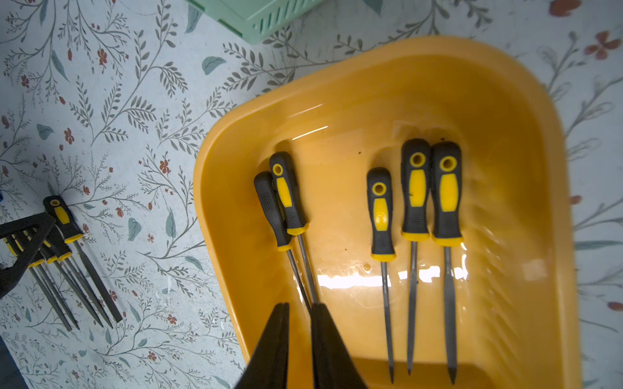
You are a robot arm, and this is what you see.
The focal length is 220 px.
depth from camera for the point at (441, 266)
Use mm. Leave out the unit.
154

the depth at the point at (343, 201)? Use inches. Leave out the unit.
6.6

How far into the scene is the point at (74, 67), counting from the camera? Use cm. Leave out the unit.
23.1

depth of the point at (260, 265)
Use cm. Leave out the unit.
16.7

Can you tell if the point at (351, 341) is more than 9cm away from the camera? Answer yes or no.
yes

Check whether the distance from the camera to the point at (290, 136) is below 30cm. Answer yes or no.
yes

